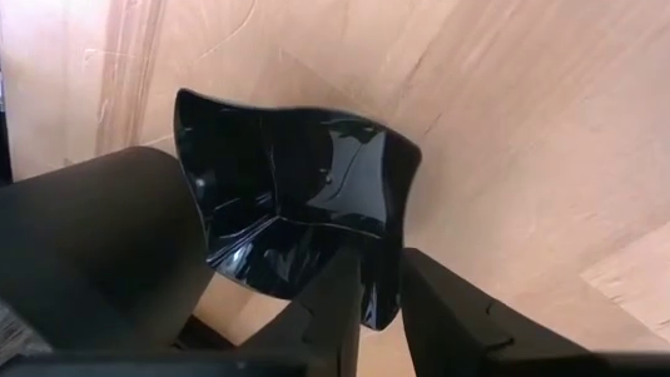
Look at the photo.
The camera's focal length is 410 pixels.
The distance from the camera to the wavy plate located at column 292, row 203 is 17 centimetres.
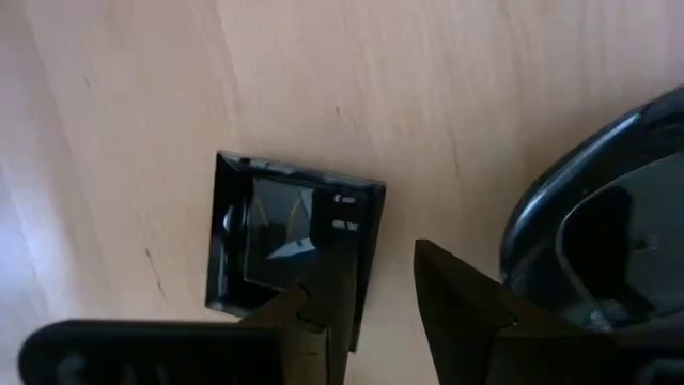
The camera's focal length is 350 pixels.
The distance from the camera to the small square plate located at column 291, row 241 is 13 centimetres.
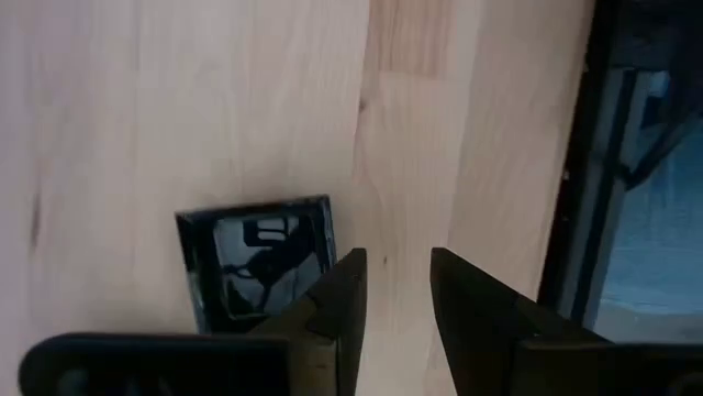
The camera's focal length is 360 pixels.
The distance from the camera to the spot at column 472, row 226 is 16 centimetres.
